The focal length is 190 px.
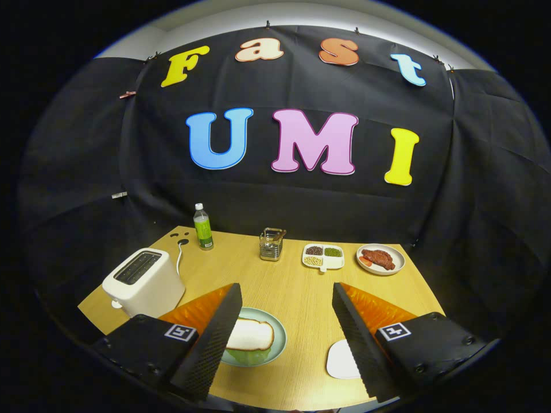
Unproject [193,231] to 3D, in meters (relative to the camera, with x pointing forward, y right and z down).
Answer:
(0.922, -0.438, 0.146)

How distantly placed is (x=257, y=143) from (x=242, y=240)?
0.489 metres

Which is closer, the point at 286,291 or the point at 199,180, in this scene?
the point at 286,291

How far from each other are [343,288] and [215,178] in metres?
0.830

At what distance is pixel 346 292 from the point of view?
0.388ft

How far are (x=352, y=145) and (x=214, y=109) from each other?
0.641 metres

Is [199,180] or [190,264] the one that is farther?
[199,180]

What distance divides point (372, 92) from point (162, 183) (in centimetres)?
117.2

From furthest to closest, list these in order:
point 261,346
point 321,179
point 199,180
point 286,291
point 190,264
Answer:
point 199,180
point 321,179
point 190,264
point 286,291
point 261,346

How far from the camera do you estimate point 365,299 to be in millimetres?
104

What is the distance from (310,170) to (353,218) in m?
0.319

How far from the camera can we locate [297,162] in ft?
2.507

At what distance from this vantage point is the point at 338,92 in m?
0.623

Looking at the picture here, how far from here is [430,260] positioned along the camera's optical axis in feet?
2.359

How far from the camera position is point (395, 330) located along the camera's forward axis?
0.186 feet

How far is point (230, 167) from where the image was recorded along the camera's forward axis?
0.820 metres

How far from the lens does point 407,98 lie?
1.834ft

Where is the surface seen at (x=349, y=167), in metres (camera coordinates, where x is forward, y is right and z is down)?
(0.734, 0.307, -0.191)

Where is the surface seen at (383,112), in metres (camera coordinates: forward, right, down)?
(0.619, 0.452, -0.480)

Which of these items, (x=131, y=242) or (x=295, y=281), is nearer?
(x=295, y=281)

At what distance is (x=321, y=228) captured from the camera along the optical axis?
853 millimetres

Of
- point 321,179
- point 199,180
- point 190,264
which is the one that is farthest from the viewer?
point 199,180

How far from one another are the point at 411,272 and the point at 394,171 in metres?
0.498
